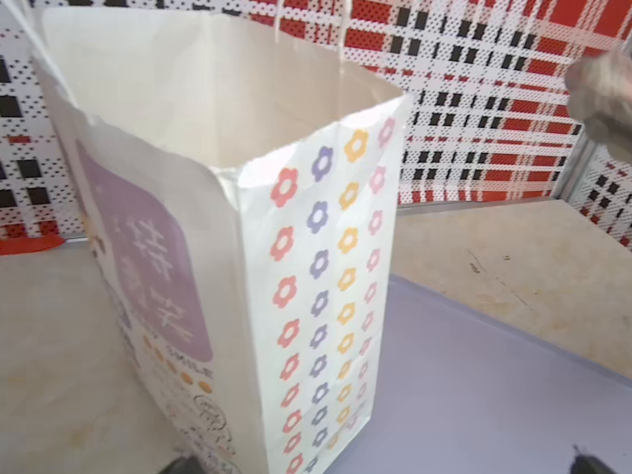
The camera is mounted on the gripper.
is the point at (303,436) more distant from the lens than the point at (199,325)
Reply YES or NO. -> YES
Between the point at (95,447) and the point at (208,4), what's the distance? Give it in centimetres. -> The distance separating the point at (95,447) and the point at (208,4) is roughly 42.1 cm.
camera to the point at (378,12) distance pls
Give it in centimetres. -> The distance from the camera to the point at (378,12) is 52.8 cm.
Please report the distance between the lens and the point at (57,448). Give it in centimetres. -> The z-distance from the camera to the point at (57,448) is 33.2 cm.
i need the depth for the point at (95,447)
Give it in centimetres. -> Along the camera's viewing axis, the point at (95,447) is 33.4 cm out.
